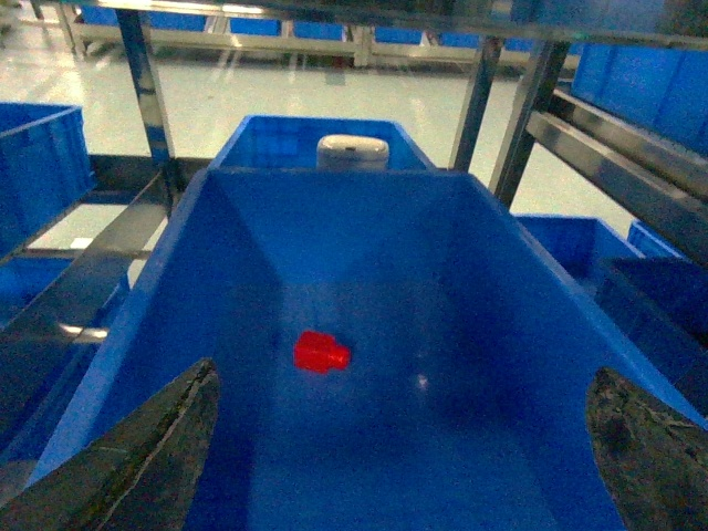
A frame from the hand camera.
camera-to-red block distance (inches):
19.3
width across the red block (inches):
1.8
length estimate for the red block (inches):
2.5
